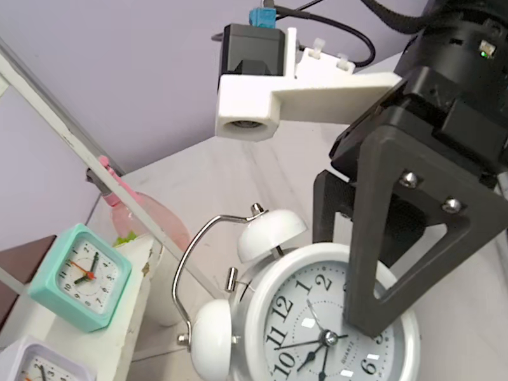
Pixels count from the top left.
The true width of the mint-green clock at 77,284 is 2.6in.
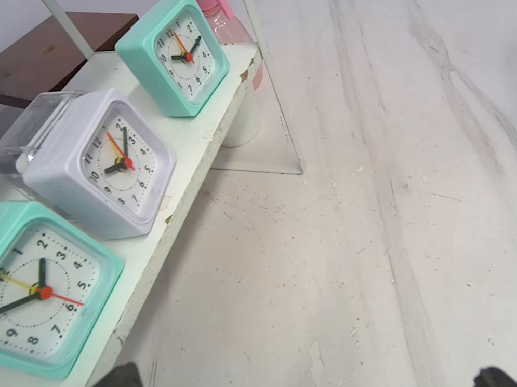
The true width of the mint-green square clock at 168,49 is 2.6in.
